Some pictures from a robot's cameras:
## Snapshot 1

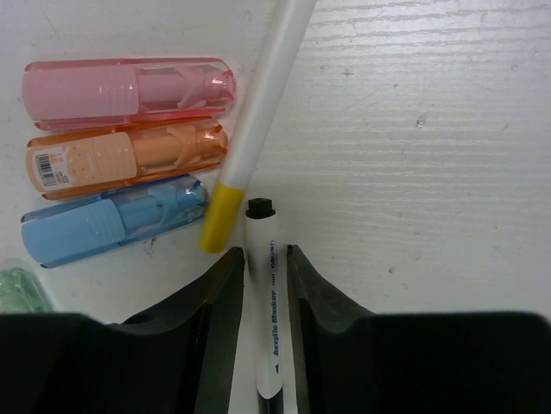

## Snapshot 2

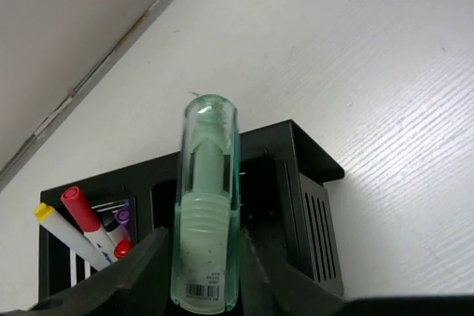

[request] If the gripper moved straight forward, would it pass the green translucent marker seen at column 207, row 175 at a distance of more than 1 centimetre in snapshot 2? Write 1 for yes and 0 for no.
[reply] 1
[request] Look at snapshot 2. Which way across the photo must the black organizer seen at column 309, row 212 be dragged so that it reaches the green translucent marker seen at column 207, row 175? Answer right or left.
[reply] left
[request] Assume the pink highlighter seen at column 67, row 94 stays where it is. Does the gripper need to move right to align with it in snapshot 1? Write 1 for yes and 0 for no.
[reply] 0
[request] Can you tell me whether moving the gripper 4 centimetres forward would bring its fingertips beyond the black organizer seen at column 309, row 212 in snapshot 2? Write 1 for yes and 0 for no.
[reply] 1
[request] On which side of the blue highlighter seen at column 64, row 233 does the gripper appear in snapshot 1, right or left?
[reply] right
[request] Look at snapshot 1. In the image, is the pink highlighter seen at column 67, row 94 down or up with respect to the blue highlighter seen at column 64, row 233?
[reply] up
